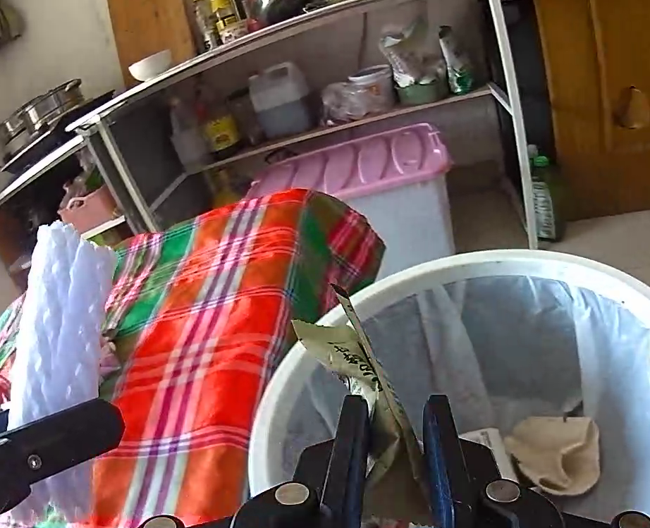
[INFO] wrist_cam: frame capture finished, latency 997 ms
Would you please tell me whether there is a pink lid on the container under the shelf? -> Yes, the container under the shelf has a pink lid.
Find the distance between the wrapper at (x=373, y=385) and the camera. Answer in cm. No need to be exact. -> 12 centimetres
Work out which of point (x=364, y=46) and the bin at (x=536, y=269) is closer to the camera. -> the bin at (x=536, y=269)
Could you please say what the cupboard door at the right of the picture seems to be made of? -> It seems to be made of wood.
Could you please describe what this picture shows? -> A gripper holds a crumpled wrapper over a lined white bin, beside a plaid cloth and a white foam-net item, with cluttered kitchen shelves in the background.
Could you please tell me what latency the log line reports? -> 997 ms
